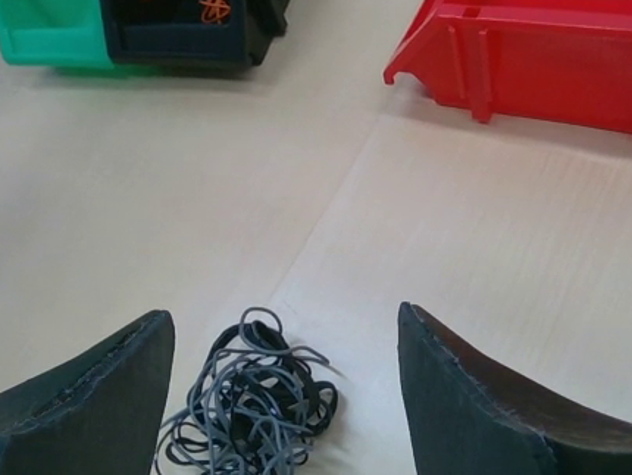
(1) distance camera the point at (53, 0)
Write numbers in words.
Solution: forty-eight centimetres
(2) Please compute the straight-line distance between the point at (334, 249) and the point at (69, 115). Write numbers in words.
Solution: twenty-seven centimetres
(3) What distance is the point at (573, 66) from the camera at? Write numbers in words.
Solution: twenty-seven centimetres
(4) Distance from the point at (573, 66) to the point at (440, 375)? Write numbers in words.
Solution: twenty-two centimetres
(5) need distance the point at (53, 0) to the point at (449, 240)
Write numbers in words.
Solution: forty centimetres
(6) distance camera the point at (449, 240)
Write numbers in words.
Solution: thirty-one centimetres
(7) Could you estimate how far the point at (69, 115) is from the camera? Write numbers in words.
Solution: forty-seven centimetres
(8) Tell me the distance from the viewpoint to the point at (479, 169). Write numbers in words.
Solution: thirty-two centimetres
